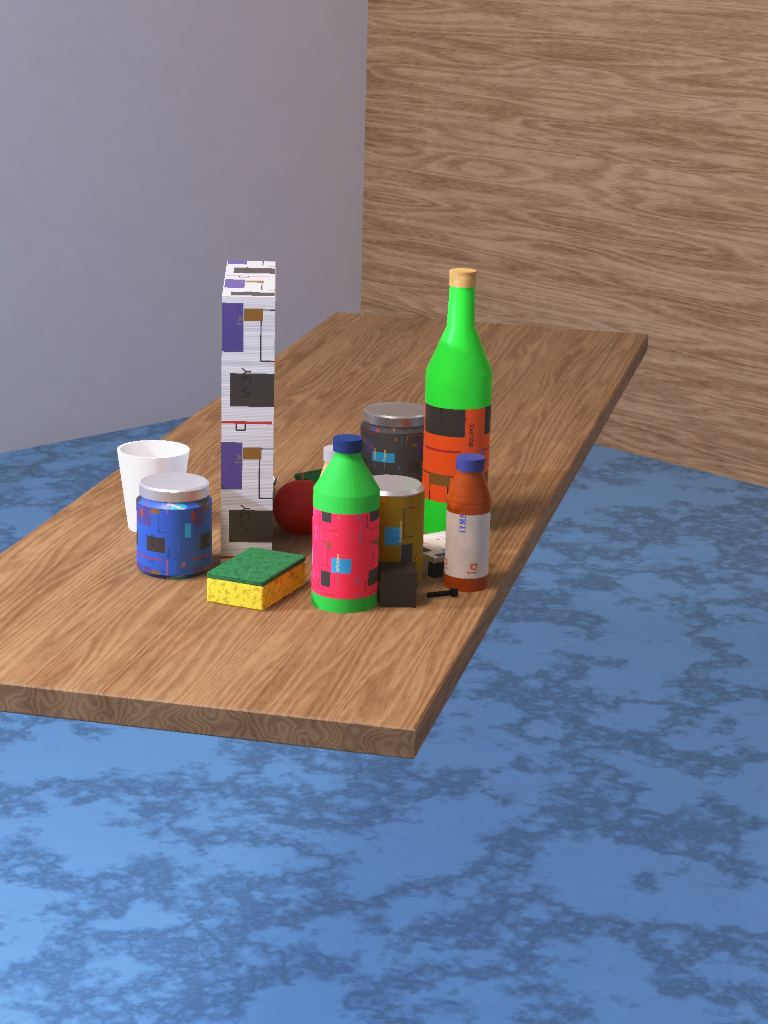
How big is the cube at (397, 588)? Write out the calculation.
True size ≈ 4.7 cm
Edges: (397, 562), (397, 607)
Size in the image = 607 - 562 = 45 px
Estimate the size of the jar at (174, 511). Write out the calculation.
True size ≈ 11.6 cm
Edges: (174, 472), (174, 578)
Size in the image = 578 - 472 = 106 px
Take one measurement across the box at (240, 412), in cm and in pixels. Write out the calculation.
True size ≈ 5.5 cm
Edges: (221, 412), (273, 412)
Size in the image = 273 - 221 = 52 px
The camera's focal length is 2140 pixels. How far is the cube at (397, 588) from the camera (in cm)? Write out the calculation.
Distance = focal length · true size / size in the image = 2140 · 4.7 / 45 = 223.5 cm
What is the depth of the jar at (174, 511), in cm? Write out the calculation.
Distance = focal length · true size / size in the image = 2140 · 11.6 / 106 = 234.2 cm
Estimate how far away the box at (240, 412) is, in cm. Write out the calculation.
Distance = focal length · true size / size in the image = 2140 · 5.5 / 52 = 226.3 cm
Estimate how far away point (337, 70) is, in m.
6.668
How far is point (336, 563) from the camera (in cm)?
215.8
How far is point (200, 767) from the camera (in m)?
3.941
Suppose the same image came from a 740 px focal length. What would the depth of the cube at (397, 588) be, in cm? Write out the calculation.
Distance = focal length · true size / size in the image = 740 · 4.7 / 45 = 77.3 cm
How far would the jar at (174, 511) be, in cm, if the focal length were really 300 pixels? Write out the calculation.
Distance = focal length · true size / size in the image = 300 · 11.6 / 106 = 32.8 cm
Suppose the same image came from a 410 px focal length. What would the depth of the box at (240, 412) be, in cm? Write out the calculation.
Distance = focal length · true size / size in the image = 410 · 5.5 / 52 = 43.4 cm
